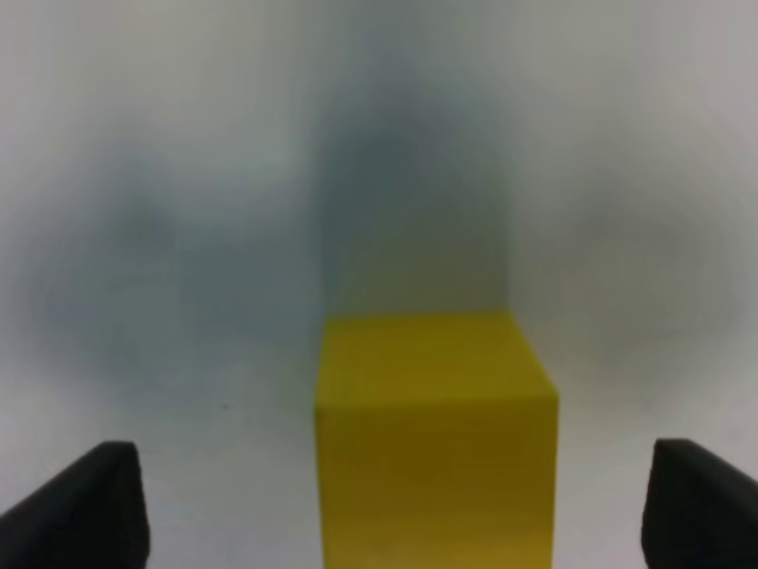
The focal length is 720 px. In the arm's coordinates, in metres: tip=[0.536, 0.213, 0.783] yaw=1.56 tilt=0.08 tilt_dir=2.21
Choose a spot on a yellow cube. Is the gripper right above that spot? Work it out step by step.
Yellow cube: pixel (437, 440)
Going straight down, the gripper lands at: (405, 464)
Gap right in the image ~ 0.005 m
Gap up in the image ~ 0.008 m
Image right, in the arm's axes = (cos(yaw), sin(yaw)) = (cos(1.56), sin(1.56)) = (0.011, 1.000)
Image up, in the arm's axes = (-sin(yaw), cos(yaw)) = (-1.000, 0.011)
Move = gap right * image right + gap up * image up = 0.005 * (0.011, 1.000) + 0.008 * (-1.000, 0.011) = (-0.008, 0.005) m
New position = tip + move = (0.536, 0.213) + (-0.008, 0.005) = (0.528, 0.218) m
Distance to move = sqrt((-0.008)**2 + 0.005**2) = 0.009 m
Lined up (within 0.02 m)? 0.009 < 0.02, so yes
